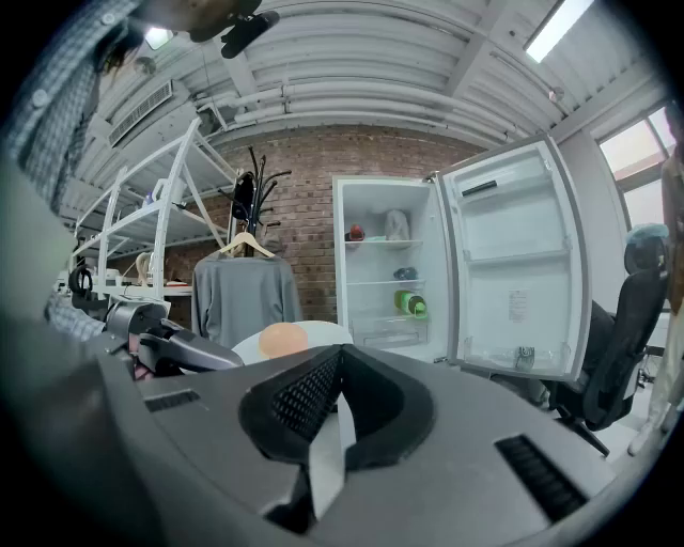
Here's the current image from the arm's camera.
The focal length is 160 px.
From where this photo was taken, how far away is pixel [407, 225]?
86.5 cm

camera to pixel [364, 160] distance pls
122.4 cm

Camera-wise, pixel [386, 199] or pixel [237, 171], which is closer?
pixel [386, 199]

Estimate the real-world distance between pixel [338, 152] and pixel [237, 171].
87.4 cm

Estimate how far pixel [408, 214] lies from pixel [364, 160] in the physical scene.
74.0 cm

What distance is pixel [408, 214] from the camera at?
85.8 cm

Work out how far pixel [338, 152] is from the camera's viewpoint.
122.6 cm

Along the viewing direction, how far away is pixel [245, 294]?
63.1 cm

